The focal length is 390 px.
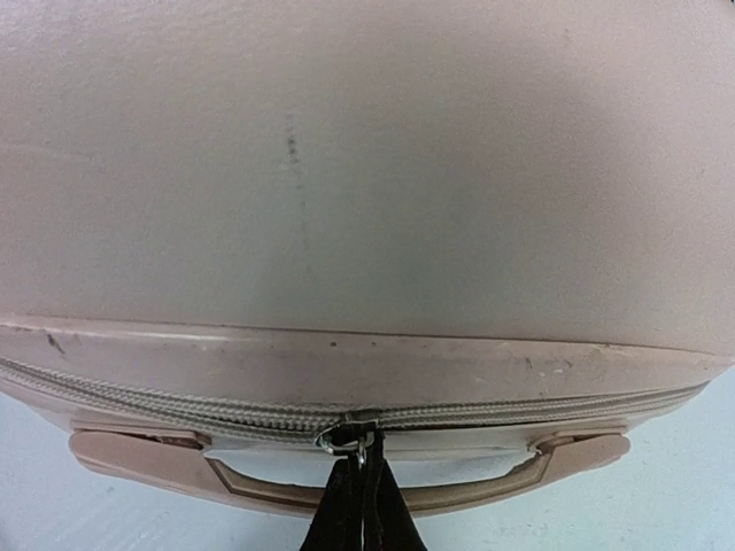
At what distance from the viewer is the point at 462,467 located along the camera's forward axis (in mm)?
175

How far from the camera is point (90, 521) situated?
136 mm

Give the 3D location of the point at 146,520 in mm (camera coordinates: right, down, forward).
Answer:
(-102, 117, 146)

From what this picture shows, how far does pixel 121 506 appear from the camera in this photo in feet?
0.480

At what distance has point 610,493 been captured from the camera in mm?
195

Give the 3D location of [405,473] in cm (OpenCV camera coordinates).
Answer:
(2.3, 9.7, 17.8)

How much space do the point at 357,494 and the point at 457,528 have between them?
5.46 inches

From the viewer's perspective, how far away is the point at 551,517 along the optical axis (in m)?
0.183

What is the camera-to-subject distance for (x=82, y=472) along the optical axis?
0.150 m

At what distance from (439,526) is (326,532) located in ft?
0.483

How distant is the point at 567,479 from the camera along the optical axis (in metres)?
0.199

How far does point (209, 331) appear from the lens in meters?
0.080

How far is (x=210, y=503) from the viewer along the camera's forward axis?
160mm

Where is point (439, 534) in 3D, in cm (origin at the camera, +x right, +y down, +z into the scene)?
(4.1, 13.2, 17.1)
